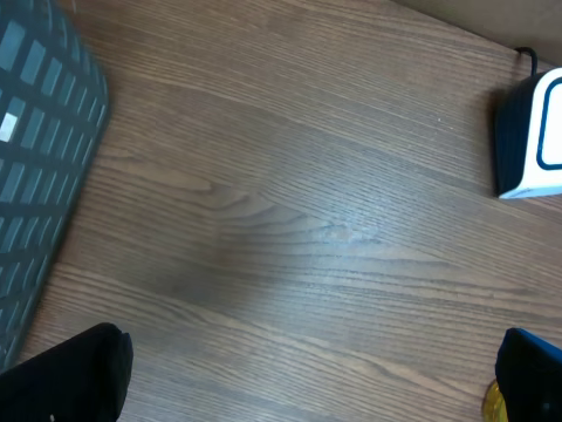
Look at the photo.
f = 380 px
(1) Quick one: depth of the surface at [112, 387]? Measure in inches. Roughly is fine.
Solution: 4 inches
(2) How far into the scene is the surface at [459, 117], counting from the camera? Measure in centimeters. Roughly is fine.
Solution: 41 centimeters
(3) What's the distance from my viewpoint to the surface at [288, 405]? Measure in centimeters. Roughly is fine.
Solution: 39 centimeters
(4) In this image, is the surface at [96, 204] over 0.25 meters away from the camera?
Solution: yes
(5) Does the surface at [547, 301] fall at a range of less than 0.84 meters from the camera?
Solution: yes
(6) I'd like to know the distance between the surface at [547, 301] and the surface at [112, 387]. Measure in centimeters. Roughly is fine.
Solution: 46 centimeters
